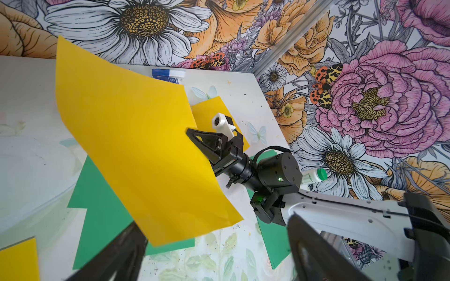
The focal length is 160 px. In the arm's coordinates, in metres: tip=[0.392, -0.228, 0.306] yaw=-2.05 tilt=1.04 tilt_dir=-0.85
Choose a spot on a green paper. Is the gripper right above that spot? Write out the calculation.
Green paper: at (108, 218)
Going straight down, the gripper lands at: (142, 222)
Error right in the picture ≈ -0.061 m
Error up in the picture ≈ 0.007 m
Picture right, in the arm's axes = (cos(yaw), sin(yaw)) = (cos(-2.05), sin(-2.05)) = (-0.461, -0.887)
Picture up, in the arm's axes = (-sin(yaw), cos(yaw)) = (0.887, -0.461)
Move = error right × picture right + error up × picture up = -0.061 × (-0.461, -0.887) + 0.007 × (0.887, -0.461) = (0.034, 0.051) m
Goal = tip + move = (0.392, -0.228) + (0.034, 0.051) = (0.426, -0.177) m
Distance to move = √(0.034² + 0.051²) = 0.061 m
Lined up (within 0.02 m)? 0.061 ≥ 0.02, so no
